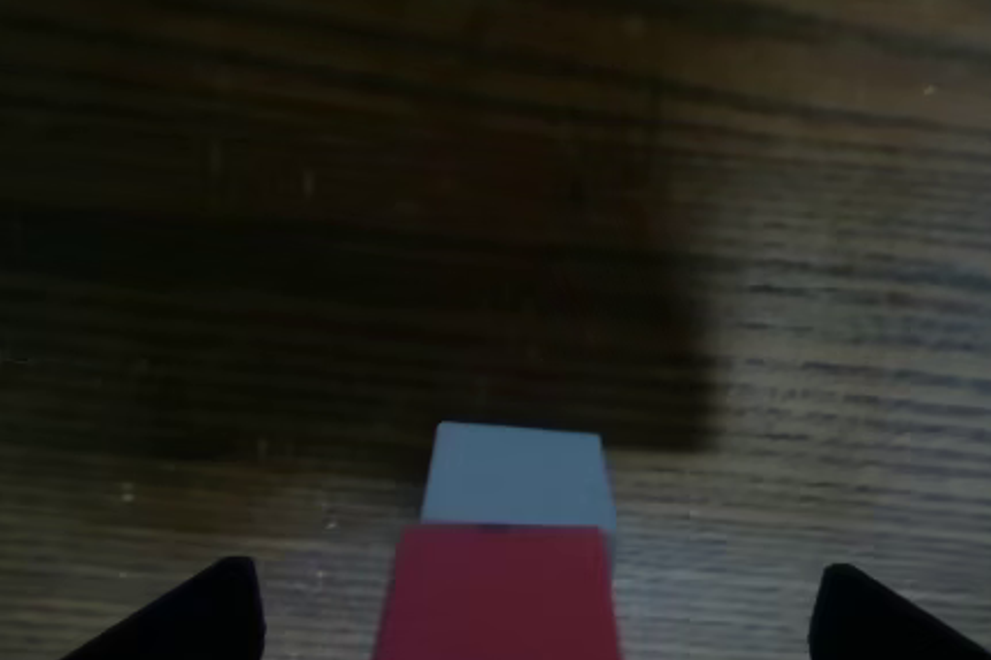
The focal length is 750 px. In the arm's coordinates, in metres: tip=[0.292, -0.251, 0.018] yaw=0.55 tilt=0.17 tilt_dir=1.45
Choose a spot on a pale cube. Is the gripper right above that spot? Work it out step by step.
Pale cube: at (523, 477)
Going straight down, the gripper lands at: (521, 491)
Gap right in the image ≈ 0.000 m
Gap up in the image ≈ 0.011 m
Image right, in the arm's axes = (cos(yaw), sin(yaw)) = (cos(0.55), sin(0.55)) = (0.853, 0.523)
Image up, in the arm's axes = (-sin(yaw), cos(yaw)) = (-0.523, 0.853)
Move = gap right · image right + gap up · image up = 0.000 · (0.853, 0.523) + 0.011 · (-0.523, 0.853) = (-0.006, 0.009) m
New position = tip + move = (0.292, -0.251) + (-0.006, 0.009) = (0.286, -0.242) m
Distance to move = √((-0.006)² + 0.009²) = 0.011 m
Lined up (within 0.02 m)? 0.011 < 0.02, so yes
